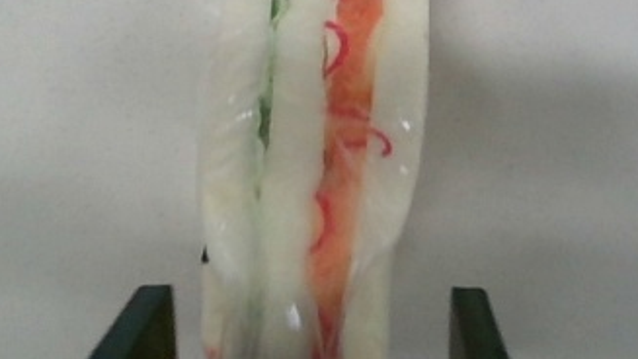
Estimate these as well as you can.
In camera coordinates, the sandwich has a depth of 160 mm.
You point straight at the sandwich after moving 1 mm to the right and 34 mm up.
